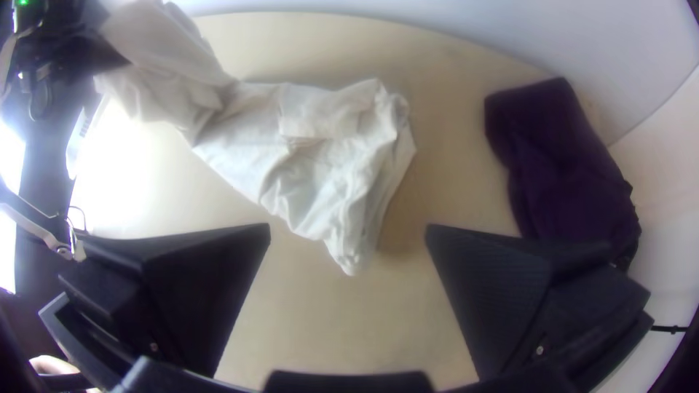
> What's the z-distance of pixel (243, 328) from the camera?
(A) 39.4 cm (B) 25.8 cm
B
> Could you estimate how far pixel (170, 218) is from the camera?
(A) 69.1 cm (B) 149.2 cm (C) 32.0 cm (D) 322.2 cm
C
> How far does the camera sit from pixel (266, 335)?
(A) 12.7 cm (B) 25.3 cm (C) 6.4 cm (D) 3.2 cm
B
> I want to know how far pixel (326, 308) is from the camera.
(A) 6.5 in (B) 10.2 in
B
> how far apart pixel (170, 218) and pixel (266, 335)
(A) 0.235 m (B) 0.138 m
A
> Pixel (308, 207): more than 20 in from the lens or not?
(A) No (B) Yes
A
